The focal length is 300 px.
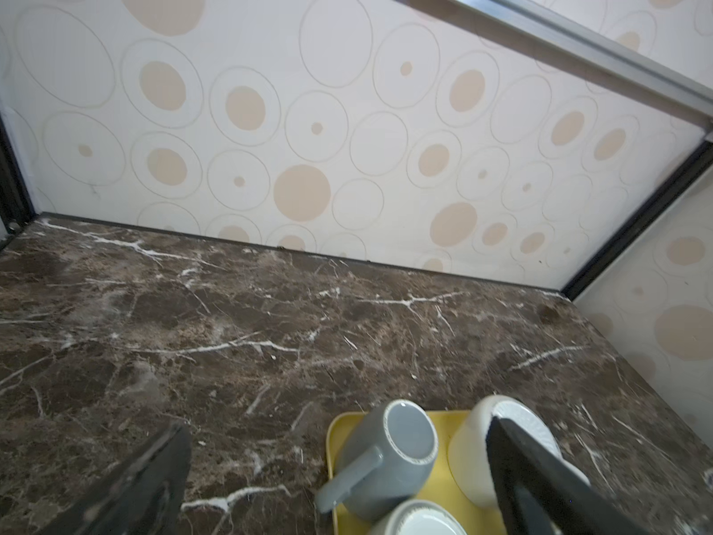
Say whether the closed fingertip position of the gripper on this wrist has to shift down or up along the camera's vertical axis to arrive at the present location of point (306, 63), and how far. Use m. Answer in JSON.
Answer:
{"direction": "up", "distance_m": 0.326}

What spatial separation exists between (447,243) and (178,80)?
570mm

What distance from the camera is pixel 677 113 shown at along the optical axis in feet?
1.958

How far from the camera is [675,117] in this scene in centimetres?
60.1

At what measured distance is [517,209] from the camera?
2.209ft

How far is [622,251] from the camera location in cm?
76.4

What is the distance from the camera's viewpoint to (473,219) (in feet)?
2.180

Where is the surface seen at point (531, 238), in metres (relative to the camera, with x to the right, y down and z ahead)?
(0.411, -0.063, 0.733)

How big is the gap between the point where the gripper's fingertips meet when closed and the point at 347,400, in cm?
30.8

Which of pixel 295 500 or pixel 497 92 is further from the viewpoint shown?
pixel 497 92

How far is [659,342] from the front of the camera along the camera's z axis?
69.0cm

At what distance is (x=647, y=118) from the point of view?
59.2cm

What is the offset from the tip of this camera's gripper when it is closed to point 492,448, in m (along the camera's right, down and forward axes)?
(0.048, 0.000, 0.000)

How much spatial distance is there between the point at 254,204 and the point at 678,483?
77.7 centimetres

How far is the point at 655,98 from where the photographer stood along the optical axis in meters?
0.570

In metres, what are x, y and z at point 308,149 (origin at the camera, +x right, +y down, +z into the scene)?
(-0.083, -0.187, 0.502)

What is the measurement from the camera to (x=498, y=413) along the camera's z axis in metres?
0.332

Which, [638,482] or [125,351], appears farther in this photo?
[638,482]

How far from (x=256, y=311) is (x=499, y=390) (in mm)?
396

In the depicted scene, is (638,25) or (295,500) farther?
(638,25)

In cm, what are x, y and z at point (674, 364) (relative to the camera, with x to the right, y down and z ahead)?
(65.9, 18.8, 66.4)

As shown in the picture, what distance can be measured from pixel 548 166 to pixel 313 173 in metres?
0.468

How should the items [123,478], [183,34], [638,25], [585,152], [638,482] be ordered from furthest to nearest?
[585,152] > [638,25] > [638,482] > [183,34] > [123,478]

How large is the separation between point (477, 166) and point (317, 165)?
306mm

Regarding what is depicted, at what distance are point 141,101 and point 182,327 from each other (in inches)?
12.04

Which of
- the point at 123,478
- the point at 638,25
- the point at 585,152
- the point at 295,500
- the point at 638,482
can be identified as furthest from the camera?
the point at 585,152

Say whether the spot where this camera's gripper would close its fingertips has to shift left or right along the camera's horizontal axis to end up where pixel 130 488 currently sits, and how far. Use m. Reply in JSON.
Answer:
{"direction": "left", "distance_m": 0.045}
